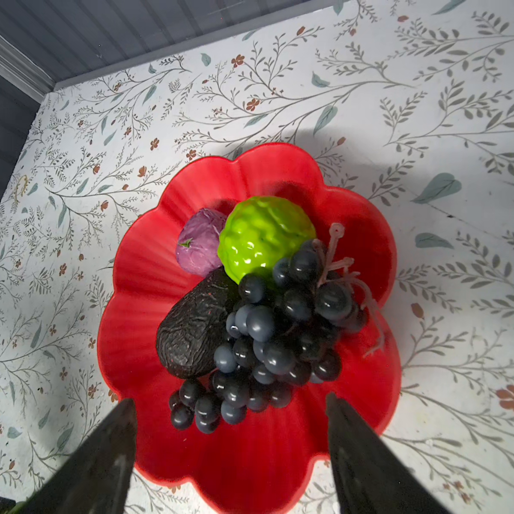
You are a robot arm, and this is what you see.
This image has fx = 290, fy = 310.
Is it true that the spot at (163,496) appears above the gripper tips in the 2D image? no
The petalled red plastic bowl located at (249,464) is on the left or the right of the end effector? right
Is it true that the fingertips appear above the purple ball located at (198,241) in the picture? no
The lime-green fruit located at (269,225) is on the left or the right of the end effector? right
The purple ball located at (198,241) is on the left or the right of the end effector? left
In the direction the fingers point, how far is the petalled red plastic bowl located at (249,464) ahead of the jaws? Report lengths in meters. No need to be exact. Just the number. 0.05
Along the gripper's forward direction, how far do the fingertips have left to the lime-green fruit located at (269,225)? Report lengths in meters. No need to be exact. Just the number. 0.12
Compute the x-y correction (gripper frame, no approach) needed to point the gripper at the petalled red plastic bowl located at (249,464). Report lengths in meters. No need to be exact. 0.01 to the right, 0.12 down
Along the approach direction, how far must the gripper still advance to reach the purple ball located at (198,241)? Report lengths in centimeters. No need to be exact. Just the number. 15
